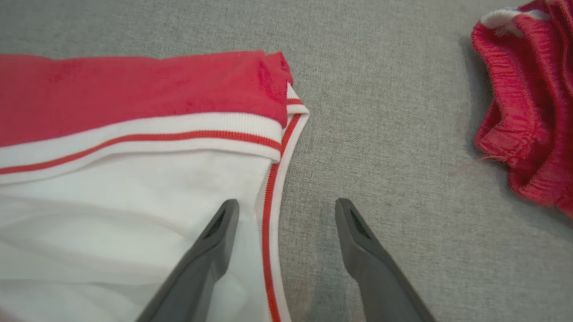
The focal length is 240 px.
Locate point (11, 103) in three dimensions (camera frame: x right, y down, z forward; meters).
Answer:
(-0.128, -0.027, 0.104)

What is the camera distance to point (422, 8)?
0.171m

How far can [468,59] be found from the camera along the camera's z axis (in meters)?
0.159

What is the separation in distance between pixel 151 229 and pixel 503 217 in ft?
0.582

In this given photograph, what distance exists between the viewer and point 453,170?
13.3cm

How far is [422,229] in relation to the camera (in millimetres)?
122

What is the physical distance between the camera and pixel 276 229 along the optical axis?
112 millimetres

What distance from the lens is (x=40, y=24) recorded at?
0.424 feet

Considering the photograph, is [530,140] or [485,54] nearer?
[530,140]

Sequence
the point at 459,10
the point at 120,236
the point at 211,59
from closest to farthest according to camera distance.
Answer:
the point at 120,236 < the point at 211,59 < the point at 459,10

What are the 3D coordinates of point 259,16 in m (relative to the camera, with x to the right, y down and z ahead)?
(-0.017, -0.090, 0.150)

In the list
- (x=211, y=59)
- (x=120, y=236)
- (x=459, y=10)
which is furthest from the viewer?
(x=459, y=10)

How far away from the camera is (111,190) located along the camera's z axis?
102mm

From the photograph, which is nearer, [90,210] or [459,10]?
[90,210]

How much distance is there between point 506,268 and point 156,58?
21.7cm

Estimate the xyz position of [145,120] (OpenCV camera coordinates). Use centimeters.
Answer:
(-6.4, -1.8, 10.7)

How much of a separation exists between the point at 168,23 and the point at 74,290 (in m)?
0.142

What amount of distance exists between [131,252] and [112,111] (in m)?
0.064

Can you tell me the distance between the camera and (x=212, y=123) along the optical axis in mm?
107

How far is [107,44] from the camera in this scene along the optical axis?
13.0 centimetres

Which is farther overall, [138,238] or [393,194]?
[393,194]

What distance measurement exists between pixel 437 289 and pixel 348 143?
0.271 feet

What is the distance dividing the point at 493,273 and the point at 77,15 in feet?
0.883
